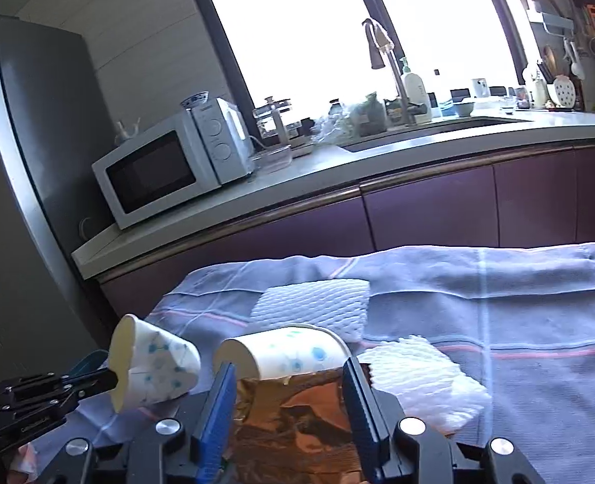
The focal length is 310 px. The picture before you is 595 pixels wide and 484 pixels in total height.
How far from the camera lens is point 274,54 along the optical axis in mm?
1163

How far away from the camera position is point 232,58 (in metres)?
1.14

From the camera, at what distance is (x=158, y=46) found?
1.01 metres

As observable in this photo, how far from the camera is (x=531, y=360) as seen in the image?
6.97 inches

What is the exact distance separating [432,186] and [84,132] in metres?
1.14

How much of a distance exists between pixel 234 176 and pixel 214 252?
0.27 meters

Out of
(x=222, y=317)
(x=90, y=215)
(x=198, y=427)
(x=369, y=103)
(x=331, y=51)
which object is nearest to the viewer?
(x=198, y=427)

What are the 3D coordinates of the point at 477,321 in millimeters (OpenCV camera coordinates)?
(161, 64, 237)

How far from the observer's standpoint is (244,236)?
2.285ft

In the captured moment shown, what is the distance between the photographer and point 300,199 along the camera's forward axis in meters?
0.68

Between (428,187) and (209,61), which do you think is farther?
(209,61)

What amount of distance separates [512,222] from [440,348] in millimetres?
652

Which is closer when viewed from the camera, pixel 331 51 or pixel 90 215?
pixel 90 215

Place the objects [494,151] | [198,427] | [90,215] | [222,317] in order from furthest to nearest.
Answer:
[90,215]
[494,151]
[222,317]
[198,427]

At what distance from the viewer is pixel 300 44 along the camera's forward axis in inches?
45.16

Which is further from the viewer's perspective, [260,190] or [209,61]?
[209,61]

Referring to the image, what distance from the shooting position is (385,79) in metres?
1.20

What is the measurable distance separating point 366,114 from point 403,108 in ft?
0.49

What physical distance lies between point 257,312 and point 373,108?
3.157 feet

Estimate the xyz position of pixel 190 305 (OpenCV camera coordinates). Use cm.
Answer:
(-15.6, 9.0, 42.7)

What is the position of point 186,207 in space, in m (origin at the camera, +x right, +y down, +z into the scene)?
(-0.296, -0.098, 0.805)

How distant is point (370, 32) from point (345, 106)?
0.32 meters

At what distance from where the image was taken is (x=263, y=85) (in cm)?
121.1
